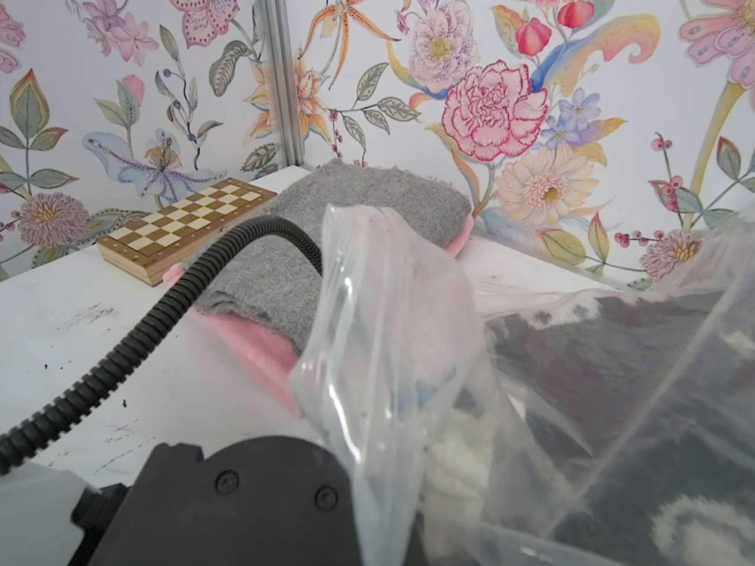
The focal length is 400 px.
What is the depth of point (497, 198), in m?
0.621
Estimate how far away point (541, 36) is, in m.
0.499
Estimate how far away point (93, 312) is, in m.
0.485
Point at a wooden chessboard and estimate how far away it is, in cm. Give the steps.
Position in the image: (160, 239)
Edge pixels: (119, 267), (255, 186)
Span in pixels = sqrt((255 - 119)^2 + (267 - 186)^2) = 158 px
Actual span ≈ 23.9 cm
Depth = focal length * actual span / span in pixels = 400 * 23.9 / 158 = 60.5 cm
